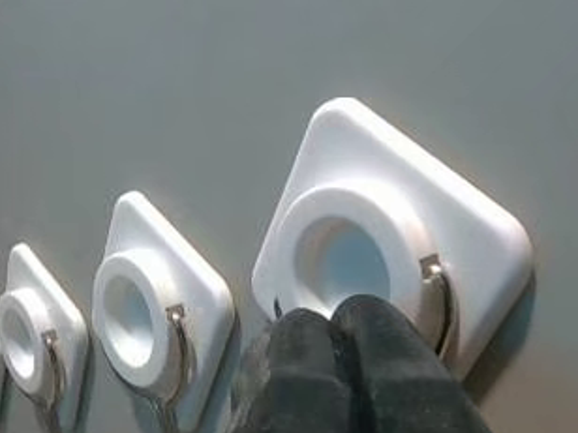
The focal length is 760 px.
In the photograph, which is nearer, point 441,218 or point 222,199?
point 441,218

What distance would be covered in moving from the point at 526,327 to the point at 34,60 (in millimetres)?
152

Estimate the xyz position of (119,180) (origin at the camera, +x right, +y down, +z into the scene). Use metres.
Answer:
(-0.039, -0.008, 0.176)

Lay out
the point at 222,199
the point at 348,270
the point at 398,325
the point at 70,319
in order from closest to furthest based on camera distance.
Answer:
the point at 398,325, the point at 348,270, the point at 222,199, the point at 70,319

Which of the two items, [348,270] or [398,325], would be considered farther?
[348,270]

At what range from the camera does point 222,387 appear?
156 millimetres

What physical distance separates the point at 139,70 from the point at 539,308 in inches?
3.96

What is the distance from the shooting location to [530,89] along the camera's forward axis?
0.329 feet

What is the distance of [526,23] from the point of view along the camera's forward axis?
0.329ft

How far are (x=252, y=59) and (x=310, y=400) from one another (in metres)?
0.08

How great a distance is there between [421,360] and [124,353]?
100mm

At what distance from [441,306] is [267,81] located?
52mm

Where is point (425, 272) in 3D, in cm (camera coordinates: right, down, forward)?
(1.9, 0.8, 10.7)

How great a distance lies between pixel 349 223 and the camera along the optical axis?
0.388 feet

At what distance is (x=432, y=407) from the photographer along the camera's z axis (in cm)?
7.2

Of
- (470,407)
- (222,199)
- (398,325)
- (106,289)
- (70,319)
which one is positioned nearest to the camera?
(470,407)

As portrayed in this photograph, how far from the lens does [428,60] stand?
111 mm

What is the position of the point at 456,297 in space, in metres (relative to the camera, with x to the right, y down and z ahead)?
(0.024, 0.011, 0.106)

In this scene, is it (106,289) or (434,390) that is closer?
(434,390)

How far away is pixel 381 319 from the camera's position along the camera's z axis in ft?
0.32

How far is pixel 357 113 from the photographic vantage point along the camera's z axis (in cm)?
11.9

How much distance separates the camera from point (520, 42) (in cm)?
10.1

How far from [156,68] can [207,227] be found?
35mm
